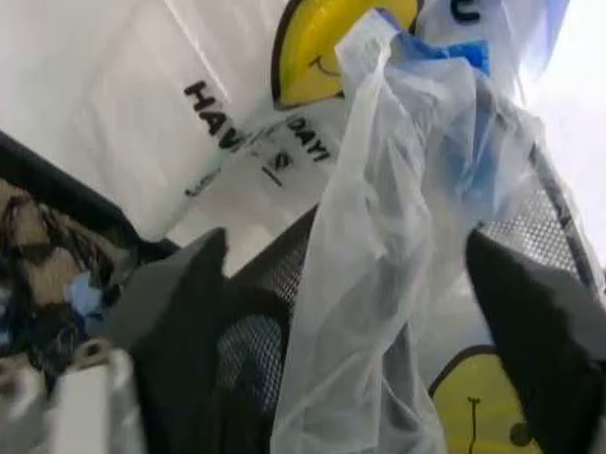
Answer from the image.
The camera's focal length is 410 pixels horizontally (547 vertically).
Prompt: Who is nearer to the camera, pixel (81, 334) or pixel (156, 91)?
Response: pixel (156, 91)

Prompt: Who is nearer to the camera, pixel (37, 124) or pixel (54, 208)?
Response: pixel (37, 124)

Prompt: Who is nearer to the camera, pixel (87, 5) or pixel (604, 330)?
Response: pixel (604, 330)

